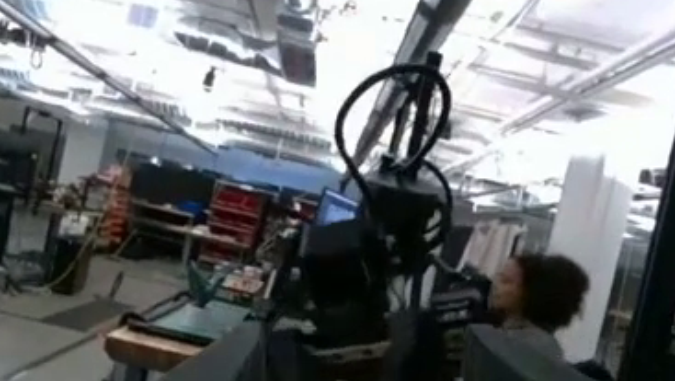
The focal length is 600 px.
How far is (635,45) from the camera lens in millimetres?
3973

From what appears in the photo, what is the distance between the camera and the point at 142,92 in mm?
5575

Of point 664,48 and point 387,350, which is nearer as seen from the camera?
point 387,350

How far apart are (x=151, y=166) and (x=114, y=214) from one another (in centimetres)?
56.8

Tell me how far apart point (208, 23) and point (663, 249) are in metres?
5.063

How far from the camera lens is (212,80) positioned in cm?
549.4

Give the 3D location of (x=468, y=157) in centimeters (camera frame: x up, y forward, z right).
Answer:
(29.4, 557.6, 119.8)

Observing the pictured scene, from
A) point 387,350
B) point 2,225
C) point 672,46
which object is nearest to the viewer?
point 387,350

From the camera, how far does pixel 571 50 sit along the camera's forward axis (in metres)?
4.360

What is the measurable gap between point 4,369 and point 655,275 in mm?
3712

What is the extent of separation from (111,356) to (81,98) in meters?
4.403

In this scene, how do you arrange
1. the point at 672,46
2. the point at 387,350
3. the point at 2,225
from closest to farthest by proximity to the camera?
the point at 387,350
the point at 672,46
the point at 2,225

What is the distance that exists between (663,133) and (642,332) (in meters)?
4.191

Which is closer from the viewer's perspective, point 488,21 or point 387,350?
point 387,350

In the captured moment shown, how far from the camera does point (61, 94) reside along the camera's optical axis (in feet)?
18.000

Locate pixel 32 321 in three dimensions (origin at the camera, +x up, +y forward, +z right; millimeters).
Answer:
(-1009, 4450, -2369)

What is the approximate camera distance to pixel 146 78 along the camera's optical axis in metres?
5.564

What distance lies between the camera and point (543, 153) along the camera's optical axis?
5341mm

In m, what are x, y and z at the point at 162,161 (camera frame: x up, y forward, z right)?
(0.273, 5.653, -1.661)

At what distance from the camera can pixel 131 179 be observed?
5.594 meters

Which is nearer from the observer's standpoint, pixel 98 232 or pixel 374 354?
pixel 374 354

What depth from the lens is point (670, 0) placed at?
3.493 m

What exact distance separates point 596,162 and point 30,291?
16.180 feet
